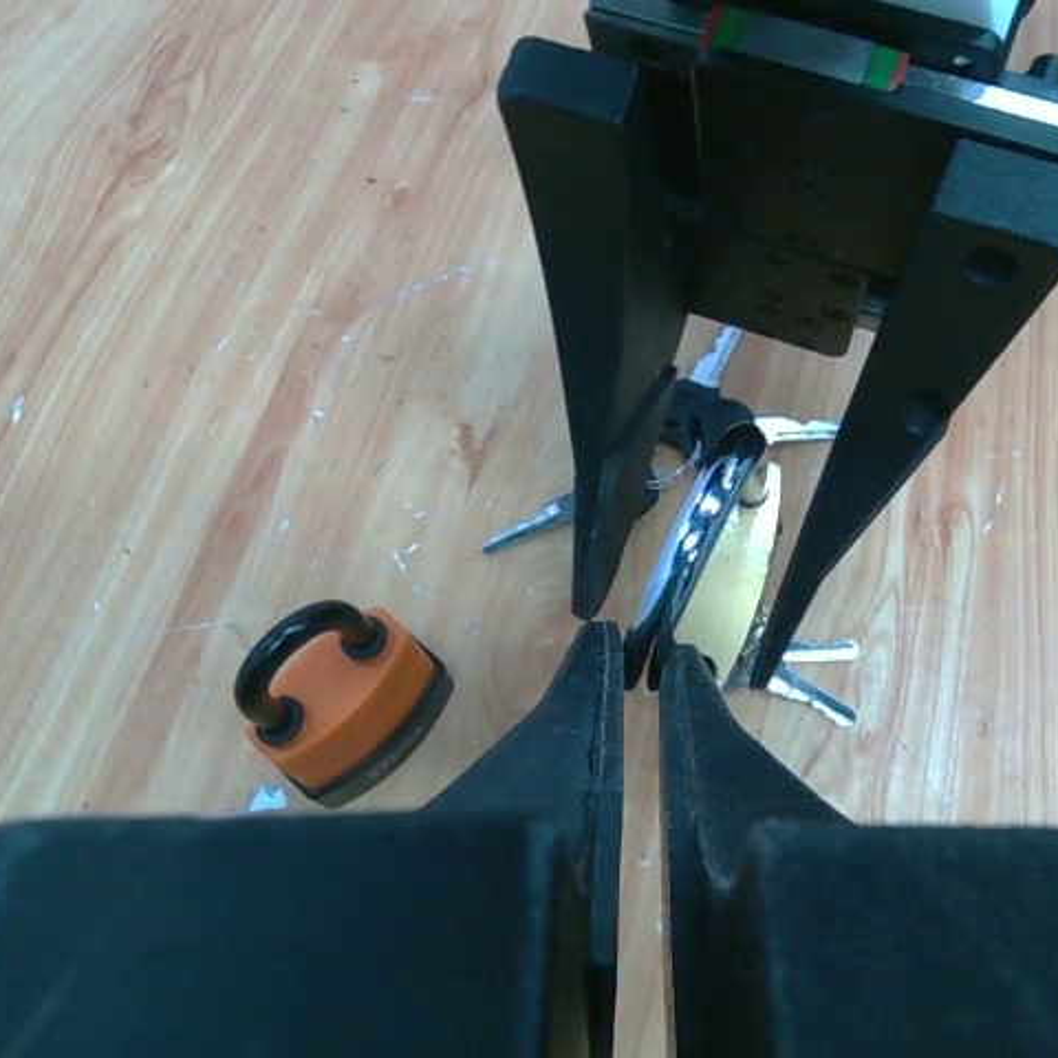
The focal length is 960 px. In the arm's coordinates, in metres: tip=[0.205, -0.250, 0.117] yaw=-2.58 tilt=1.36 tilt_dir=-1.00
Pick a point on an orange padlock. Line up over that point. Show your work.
Orange padlock: pixel (340, 688)
Where the gripper would land: (678, 807)
Error right in the picture: about -0.076 m
Error up in the picture: about 0.016 m
Picture right, in the arm's axes = (cos(yaw), sin(yaw)) = (cos(-2.58), sin(-2.58)) = (-0.846, -0.533)
Picture up, in the arm's axes = (-sin(yaw), cos(yaw)) = (0.533, -0.846)
Move = error right * picture right + error up * picture up = -0.076 * (-0.846, -0.533) + 0.016 * (0.533, -0.846) = (0.073, 0.027) m
Goal = tip + move = (0.205, -0.250) + (0.073, 0.027) = (0.278, -0.223) m
Length of the move = sqrt(0.073^2 + 0.027^2) = 0.078 m
Already lined up (within 0.02 m)? 0.078 >= 0.02, so no
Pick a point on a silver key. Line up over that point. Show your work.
Silver key: pixel (541, 523)
Where the gripper would land: (678, 807)
Error right in the picture: about -0.042 m
Error up in the picture: about 0.080 m
Picture right, in the arm's axes = (cos(yaw), sin(yaw)) = (cos(-2.58), sin(-2.58)) = (-0.846, -0.533)
Picture up, in the arm's axes = (-sin(yaw), cos(yaw)) = (0.533, -0.846)
Move = error right * picture right + error up * picture up = -0.042 * (-0.846, -0.533) + 0.080 * (0.533, -0.846) = (0.078, -0.045) m
Goal = tip + move = (0.205, -0.250) + (0.078, -0.045) = (0.283, -0.295) m
Length of the move = sqrt(0.078^2 + (-0.045)^2) = 0.090 m
Already lined up (within 0.02 m)? 0.090 >= 0.02, so no
